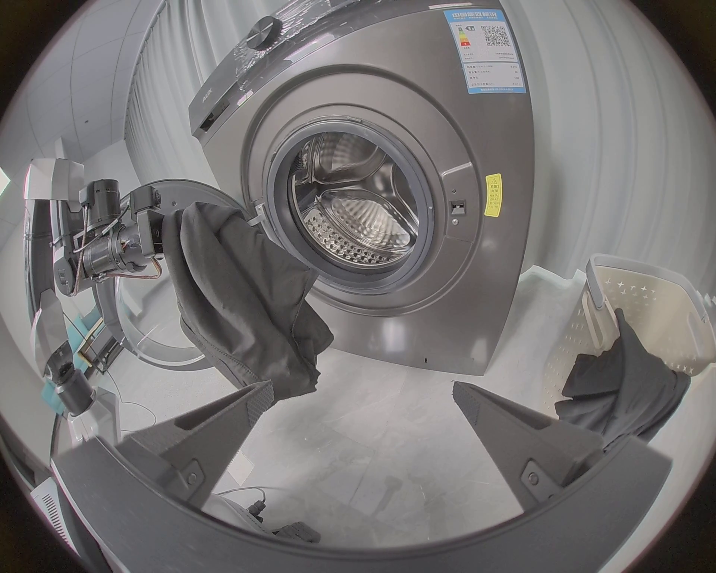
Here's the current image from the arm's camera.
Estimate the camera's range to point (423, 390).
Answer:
49.0 cm
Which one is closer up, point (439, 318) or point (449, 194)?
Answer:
point (449, 194)
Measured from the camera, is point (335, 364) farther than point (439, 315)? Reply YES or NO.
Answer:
YES
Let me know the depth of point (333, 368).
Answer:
62.9 cm
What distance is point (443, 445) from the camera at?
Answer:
35.9 cm
